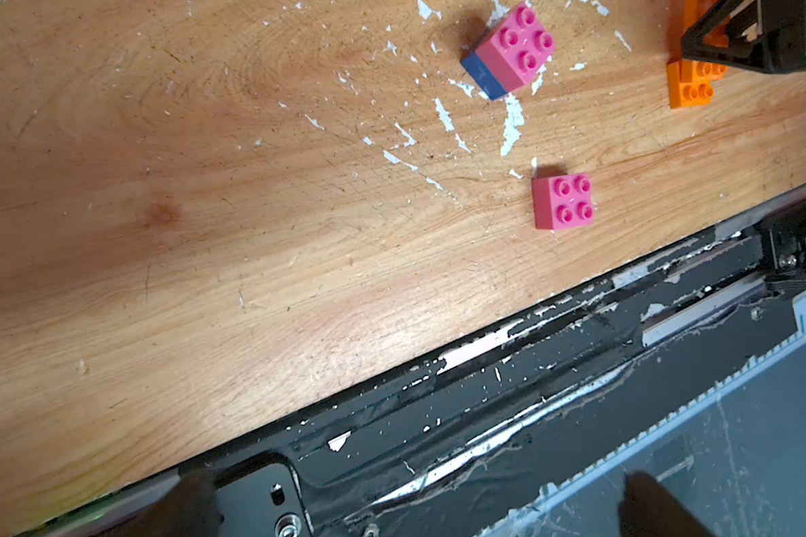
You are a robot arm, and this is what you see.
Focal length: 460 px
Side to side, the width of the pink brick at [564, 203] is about 3.6 cm.
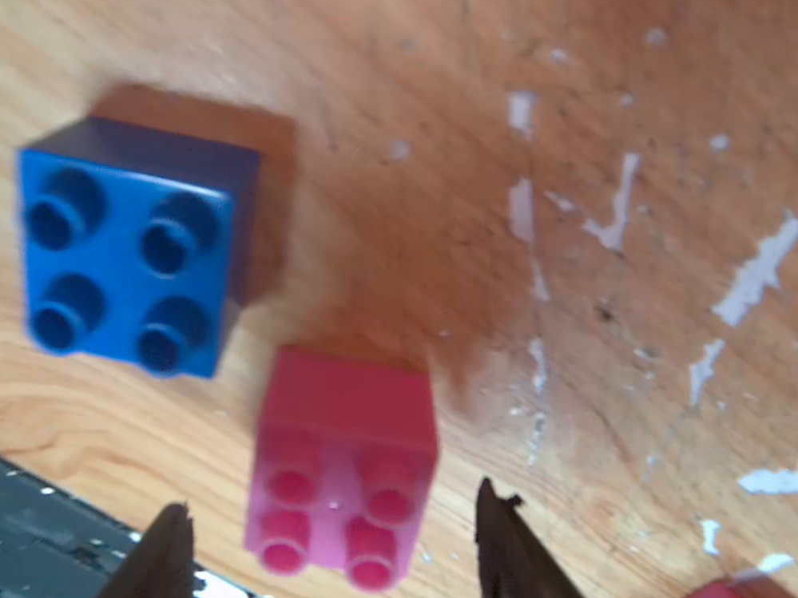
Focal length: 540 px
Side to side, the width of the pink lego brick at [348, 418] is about 3.0 cm.
